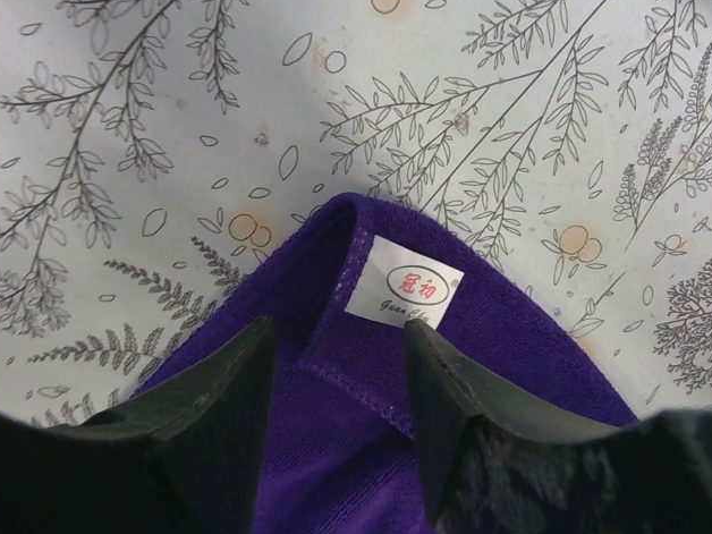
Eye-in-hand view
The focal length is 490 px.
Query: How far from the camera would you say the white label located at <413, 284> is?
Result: 15.3 centimetres
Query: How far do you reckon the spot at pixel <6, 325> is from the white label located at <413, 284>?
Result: 13.0 centimetres
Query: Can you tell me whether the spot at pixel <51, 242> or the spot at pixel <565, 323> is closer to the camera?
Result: the spot at pixel <51, 242>
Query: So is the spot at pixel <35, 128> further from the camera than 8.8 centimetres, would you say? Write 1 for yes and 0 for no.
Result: 1
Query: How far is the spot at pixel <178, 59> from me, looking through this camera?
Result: 13.7 centimetres
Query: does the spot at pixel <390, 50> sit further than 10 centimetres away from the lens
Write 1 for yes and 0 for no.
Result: 1
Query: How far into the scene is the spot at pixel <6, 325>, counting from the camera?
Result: 15.2 centimetres
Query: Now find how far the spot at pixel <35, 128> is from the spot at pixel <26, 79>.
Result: 1.3 centimetres
